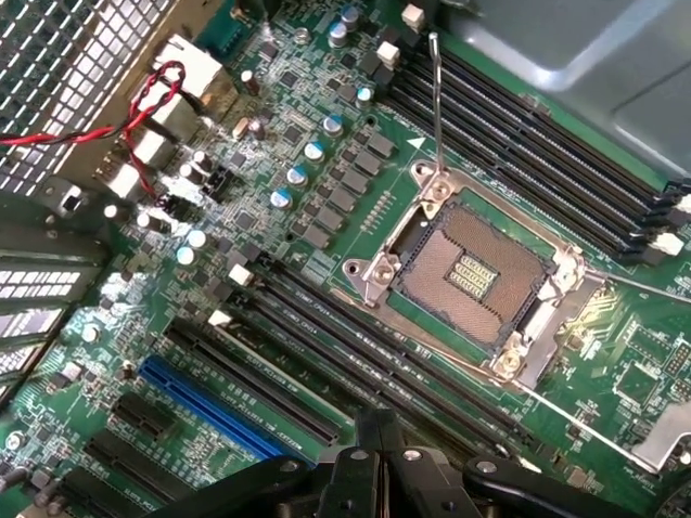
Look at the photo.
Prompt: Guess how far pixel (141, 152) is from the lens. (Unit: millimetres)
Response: 184mm

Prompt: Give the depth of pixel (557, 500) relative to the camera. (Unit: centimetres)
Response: 8.5cm

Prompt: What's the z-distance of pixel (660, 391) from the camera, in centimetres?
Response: 19.6cm

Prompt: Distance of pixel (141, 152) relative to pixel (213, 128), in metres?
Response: 0.035m

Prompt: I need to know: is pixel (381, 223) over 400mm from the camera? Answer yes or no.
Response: No

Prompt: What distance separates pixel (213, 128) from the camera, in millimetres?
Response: 201mm

